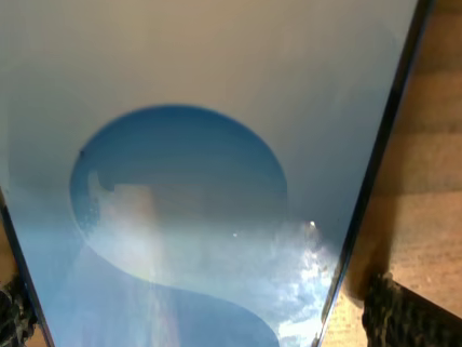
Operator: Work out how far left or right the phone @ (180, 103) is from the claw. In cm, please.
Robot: 0.3cm left
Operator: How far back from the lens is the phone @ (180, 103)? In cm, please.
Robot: approximately 6.7cm
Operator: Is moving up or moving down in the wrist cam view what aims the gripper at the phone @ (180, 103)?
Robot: up
